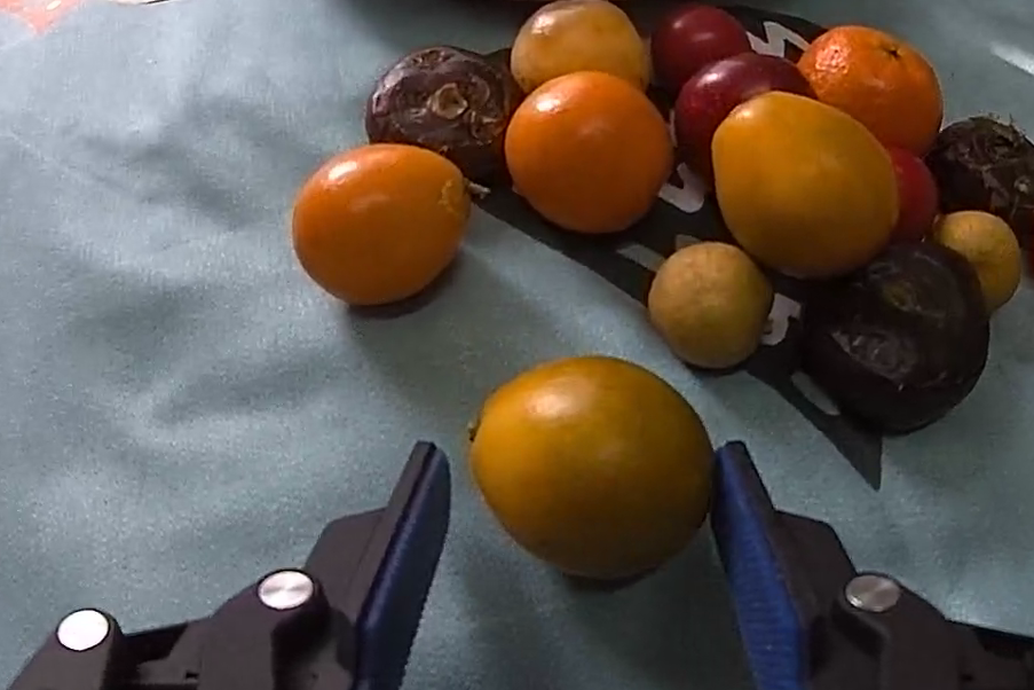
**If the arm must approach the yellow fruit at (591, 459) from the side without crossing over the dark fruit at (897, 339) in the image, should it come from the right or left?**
left

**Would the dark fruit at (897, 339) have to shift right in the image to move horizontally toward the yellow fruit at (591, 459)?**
no

